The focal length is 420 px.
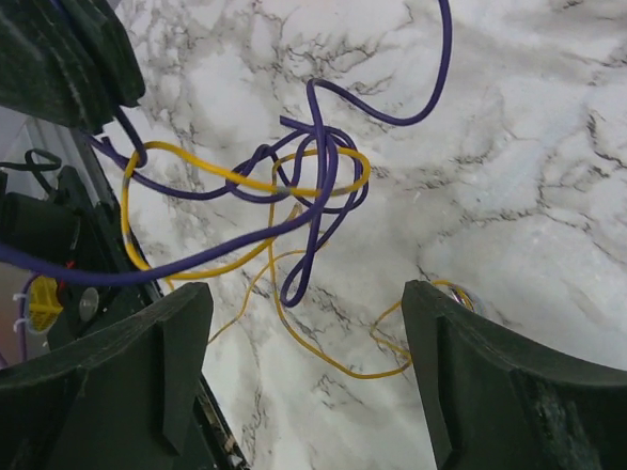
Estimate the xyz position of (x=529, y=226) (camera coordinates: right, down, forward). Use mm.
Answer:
(94, -3, 179)

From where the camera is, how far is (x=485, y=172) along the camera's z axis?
0.196 metres

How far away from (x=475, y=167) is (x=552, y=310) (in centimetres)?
7.4

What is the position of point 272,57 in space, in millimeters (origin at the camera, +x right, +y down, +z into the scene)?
(-30, -131, 310)

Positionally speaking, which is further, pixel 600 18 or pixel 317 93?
pixel 317 93

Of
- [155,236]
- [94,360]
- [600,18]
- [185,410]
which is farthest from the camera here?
[155,236]

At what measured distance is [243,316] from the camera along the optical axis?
0.264 metres

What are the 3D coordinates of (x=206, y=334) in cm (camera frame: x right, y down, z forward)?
(-3.7, 3.5, 14.6)

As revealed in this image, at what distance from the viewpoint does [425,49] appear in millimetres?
233

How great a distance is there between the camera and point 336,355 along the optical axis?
0.219 meters

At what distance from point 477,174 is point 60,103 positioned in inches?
6.96

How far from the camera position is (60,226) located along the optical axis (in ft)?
1.254

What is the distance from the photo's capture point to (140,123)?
40.1 centimetres

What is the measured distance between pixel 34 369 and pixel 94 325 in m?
0.321

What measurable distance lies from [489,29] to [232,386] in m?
0.247

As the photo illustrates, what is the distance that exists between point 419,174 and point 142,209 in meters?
0.249

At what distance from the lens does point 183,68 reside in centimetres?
38.1

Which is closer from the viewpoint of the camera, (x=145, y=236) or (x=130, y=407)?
(x=130, y=407)

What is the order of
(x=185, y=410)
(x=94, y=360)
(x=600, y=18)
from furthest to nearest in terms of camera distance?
(x=600, y=18) > (x=185, y=410) > (x=94, y=360)

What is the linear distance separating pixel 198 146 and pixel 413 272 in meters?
0.213

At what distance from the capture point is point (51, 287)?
1.399 ft

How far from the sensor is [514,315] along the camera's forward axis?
174 mm
